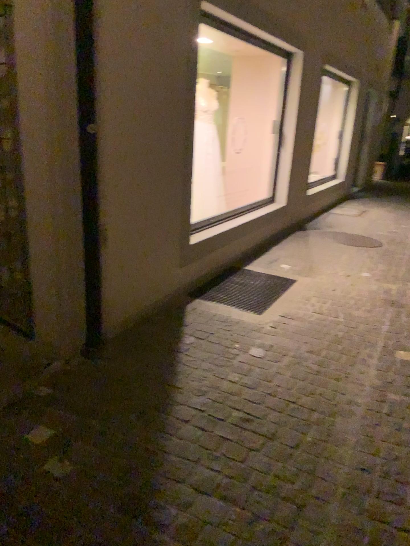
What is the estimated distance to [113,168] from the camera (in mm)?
2484

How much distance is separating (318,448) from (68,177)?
5.59 ft

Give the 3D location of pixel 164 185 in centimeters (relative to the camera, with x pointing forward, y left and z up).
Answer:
(297, 26, 53)

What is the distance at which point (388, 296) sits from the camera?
3.73 m

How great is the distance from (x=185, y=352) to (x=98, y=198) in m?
1.03

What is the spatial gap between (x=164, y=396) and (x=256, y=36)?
3.26 m

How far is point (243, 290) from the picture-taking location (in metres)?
3.72

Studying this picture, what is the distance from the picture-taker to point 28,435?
190 centimetres

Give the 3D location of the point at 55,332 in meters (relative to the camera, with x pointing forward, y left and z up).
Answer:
(2.57, 0.84, -0.37)

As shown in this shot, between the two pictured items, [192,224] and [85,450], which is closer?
[85,450]

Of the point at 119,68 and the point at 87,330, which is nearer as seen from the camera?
the point at 119,68

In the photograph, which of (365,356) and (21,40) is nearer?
(21,40)

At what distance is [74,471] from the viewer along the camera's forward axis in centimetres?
175

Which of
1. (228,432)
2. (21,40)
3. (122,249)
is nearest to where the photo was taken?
(228,432)

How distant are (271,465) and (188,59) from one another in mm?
2450

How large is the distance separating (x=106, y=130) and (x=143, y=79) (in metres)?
0.42

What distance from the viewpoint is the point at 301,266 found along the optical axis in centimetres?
438

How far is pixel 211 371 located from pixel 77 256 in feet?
3.15

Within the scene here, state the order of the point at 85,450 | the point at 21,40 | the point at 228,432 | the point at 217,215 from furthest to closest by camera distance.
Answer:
the point at 217,215 → the point at 21,40 → the point at 228,432 → the point at 85,450

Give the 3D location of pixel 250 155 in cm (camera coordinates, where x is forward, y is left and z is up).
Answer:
(463, -47, 114)

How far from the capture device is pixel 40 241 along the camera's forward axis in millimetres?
2545

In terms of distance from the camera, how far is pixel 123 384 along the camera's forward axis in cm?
234

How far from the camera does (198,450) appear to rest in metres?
1.92
